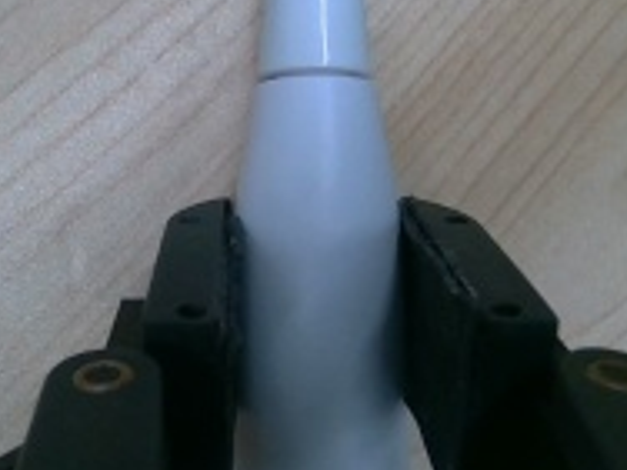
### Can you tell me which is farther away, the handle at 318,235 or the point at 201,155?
The point at 201,155 lies farther out.

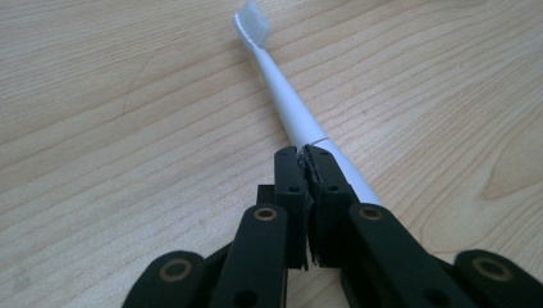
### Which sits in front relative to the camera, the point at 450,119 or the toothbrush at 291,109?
I'd say the toothbrush at 291,109.

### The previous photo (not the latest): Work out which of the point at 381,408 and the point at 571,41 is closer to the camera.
The point at 381,408 sits closer.

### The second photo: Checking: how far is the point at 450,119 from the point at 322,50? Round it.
Around 3 in.

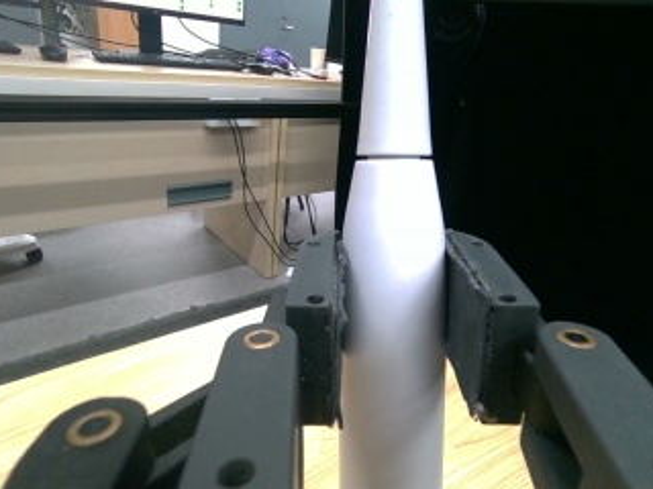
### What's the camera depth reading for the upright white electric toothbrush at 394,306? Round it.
4 in, roughly.

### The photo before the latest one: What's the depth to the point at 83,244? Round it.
Roughly 4 in.

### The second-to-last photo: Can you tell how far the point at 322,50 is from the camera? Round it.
The camera is 6 in from the point at 322,50.

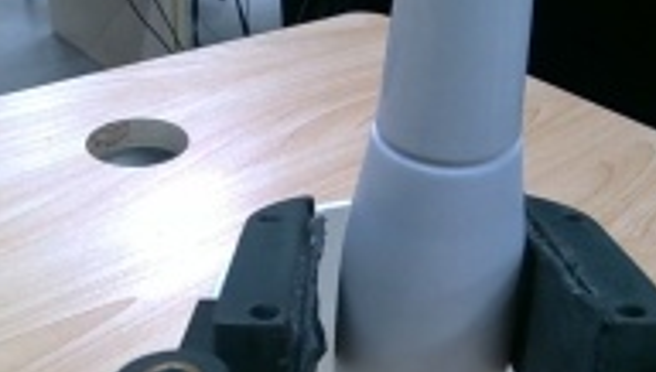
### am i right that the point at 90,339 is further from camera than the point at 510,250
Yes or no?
yes

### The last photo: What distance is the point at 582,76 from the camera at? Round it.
I'd say 47 in.

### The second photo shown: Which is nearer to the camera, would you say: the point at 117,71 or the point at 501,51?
the point at 117,71

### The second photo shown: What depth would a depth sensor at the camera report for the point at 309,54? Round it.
Depth: 6 in.

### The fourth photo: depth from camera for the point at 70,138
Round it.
Looks like 14 in.

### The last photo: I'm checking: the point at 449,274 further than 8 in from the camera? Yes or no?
no

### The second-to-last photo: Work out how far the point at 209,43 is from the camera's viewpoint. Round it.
The point at 209,43 sits about 71 in away.

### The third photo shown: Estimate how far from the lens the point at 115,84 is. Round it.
I'd say 41 in.

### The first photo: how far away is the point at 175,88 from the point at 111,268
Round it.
It's about 1 in.

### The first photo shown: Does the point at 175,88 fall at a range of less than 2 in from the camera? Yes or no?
no

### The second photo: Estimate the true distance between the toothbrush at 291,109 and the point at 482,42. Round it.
Best guess: 6 in.

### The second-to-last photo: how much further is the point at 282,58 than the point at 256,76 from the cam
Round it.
About 9 in further away.

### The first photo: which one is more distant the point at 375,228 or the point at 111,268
I think the point at 111,268.

